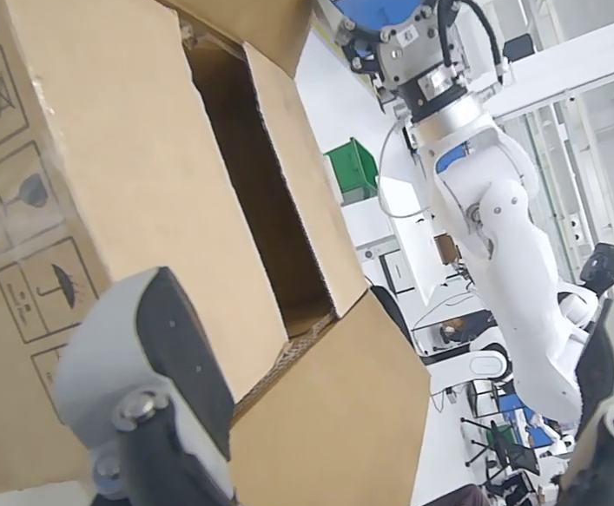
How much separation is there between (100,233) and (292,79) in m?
0.32

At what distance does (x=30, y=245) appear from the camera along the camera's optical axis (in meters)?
0.18

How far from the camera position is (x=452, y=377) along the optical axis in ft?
6.58

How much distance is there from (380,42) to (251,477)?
1.204ft

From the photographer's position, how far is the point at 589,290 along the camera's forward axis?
1.75m

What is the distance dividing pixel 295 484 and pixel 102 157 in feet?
0.56

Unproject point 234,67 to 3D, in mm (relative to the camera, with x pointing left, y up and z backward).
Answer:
(58, 151, -360)

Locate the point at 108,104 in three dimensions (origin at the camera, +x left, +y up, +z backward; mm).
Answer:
(87, 65, -204)

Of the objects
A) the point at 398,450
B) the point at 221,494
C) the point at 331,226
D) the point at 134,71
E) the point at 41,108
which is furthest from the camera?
the point at 331,226

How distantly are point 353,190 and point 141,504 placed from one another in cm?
211.7

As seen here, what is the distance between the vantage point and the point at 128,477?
7.2 cm

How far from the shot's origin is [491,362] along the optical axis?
6.309ft

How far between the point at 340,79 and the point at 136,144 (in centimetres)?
445.7

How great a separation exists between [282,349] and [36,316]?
13.3cm

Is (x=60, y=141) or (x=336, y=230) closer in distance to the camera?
(x=60, y=141)

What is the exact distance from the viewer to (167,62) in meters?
0.25

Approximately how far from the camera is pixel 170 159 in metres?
0.23

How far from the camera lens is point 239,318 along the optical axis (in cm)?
24.0

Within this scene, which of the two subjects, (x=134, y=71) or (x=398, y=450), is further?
(x=398, y=450)

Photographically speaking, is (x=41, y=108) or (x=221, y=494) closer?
(x=221, y=494)

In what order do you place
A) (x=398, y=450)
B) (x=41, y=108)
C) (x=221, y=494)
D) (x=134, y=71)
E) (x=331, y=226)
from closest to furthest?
1. (x=221, y=494)
2. (x=41, y=108)
3. (x=134, y=71)
4. (x=398, y=450)
5. (x=331, y=226)

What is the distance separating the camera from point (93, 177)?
0.602ft

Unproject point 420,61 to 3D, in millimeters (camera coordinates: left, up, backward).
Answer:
(-104, 178, -380)
